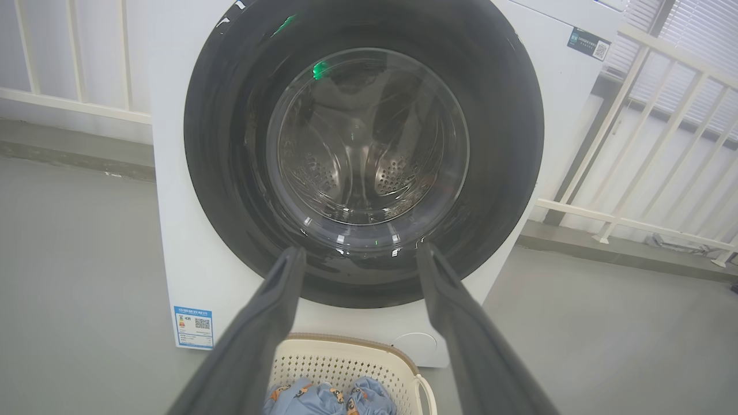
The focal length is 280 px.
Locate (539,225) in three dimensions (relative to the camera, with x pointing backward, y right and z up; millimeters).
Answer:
(-1695, 1011, -22)

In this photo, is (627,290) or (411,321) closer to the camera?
(411,321)

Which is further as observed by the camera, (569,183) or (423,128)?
(569,183)

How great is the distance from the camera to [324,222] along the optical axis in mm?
491

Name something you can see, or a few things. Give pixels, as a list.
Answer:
- glass (369, 139)

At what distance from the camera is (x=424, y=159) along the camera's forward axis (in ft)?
1.528

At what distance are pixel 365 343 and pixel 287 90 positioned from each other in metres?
0.448

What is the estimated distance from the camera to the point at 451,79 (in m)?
0.364

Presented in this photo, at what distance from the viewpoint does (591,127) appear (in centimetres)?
143.9

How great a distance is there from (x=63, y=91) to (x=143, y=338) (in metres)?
1.272

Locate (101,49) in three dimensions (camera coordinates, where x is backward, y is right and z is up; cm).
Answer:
(-106.3, -108.1, 69.1)

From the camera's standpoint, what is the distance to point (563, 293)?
46.51 inches

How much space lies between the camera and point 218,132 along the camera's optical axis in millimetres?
361

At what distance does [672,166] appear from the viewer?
1.517m

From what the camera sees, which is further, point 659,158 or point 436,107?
point 659,158

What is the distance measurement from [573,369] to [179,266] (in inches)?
40.55

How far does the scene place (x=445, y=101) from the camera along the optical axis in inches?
15.34

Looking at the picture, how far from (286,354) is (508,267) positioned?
42.21 inches
